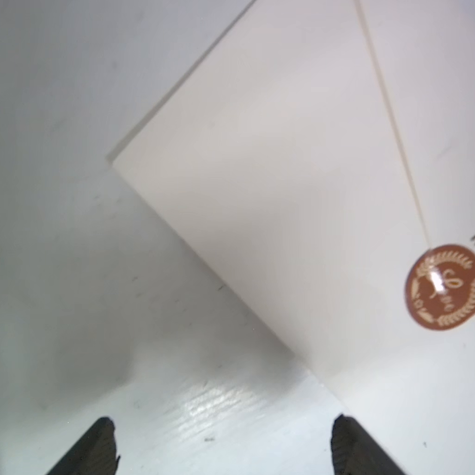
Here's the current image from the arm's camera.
Which sideways error, right or left from the camera's view, does the brown seal have when the gripper is the reference?
Right
If this photo were printed as a transparency, would the brown seal appear on the left or right when viewed face-up?
Right
